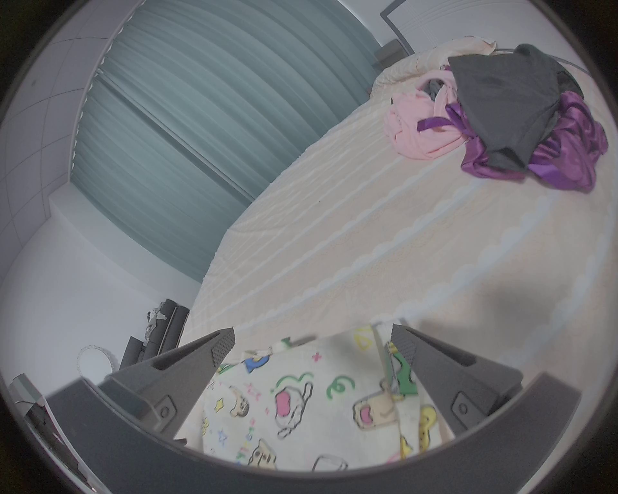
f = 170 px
For this image, determine the depth of pixel (166,273). Measure in centimetres. No need to be exact. Answer: 181 cm.
What is the distance between the camera and pixel (196,160)? Measure in centimetres. No need to be exact. Answer: 117 cm from the camera.
What's the spatial distance between pixel (293,160) and pixel (408,120)? Measure in centimetres. No need to be exact. Answer: Looks like 123 cm.
